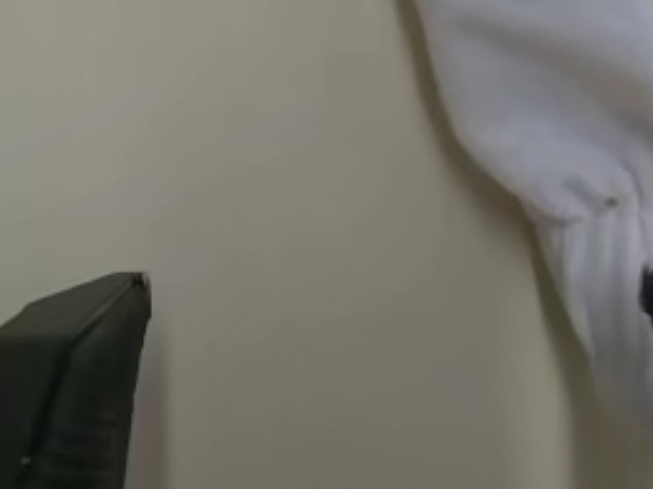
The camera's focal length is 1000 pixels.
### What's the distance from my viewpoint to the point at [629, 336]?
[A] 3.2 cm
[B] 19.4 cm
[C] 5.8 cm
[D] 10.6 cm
[D] 10.6 cm

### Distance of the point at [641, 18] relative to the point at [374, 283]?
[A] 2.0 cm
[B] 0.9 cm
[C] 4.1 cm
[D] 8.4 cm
[C] 4.1 cm

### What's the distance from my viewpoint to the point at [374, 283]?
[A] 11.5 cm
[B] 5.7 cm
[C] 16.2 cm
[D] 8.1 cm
[A] 11.5 cm

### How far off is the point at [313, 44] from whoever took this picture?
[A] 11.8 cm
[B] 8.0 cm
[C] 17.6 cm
[A] 11.8 cm

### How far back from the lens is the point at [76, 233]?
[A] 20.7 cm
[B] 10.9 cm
[B] 10.9 cm

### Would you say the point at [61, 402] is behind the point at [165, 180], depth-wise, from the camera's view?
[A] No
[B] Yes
[A] No

